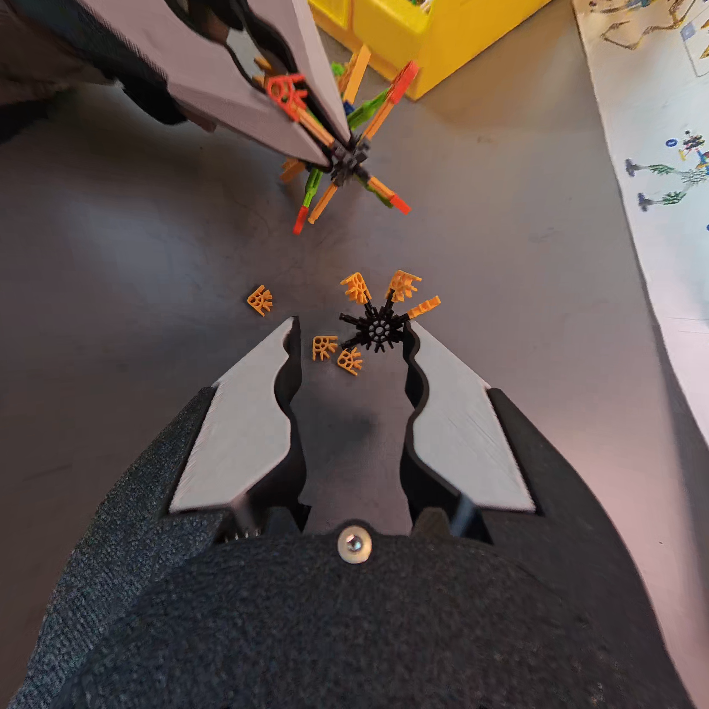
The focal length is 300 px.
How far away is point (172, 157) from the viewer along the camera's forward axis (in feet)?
0.682

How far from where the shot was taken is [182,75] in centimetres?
10.9

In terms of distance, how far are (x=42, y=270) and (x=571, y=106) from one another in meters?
0.399

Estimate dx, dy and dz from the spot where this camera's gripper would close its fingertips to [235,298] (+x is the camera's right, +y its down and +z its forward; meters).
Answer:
(-0.073, -0.020, 0.031)

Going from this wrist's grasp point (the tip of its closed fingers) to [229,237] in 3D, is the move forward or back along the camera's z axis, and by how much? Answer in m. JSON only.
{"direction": "forward", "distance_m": 0.042}

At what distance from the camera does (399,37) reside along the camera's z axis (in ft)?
0.618

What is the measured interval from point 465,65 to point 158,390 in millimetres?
337

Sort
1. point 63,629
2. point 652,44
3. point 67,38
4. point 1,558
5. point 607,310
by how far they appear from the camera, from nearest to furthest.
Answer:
point 63,629 → point 67,38 → point 1,558 → point 607,310 → point 652,44

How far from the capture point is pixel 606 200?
218 mm

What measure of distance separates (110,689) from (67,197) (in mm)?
266

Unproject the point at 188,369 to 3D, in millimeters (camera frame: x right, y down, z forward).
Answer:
(-96, 9, 171)

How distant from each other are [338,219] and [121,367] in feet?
0.527

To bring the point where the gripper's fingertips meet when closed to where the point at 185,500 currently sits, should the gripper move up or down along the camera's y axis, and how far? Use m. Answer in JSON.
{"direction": "down", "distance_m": 0.045}

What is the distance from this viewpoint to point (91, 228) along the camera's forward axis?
7.51 inches

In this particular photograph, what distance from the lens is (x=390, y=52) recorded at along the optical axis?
0.658 ft

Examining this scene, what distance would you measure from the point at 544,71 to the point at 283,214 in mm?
256

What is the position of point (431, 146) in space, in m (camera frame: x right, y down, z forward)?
(0.058, -0.155, 0.222)

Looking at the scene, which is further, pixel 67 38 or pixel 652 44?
pixel 652 44

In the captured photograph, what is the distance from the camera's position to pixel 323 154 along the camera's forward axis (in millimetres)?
128

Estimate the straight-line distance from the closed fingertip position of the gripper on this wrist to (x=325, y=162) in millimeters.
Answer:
74

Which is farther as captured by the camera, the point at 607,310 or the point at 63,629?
the point at 607,310

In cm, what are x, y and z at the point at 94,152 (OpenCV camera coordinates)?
(-18.0, -14.0, 20.6)

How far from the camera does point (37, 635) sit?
13.6cm

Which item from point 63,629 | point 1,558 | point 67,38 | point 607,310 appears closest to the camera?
point 63,629

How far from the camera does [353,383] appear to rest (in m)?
0.174

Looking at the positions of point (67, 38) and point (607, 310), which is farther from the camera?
point (607, 310)

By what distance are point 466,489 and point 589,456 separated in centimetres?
15.4
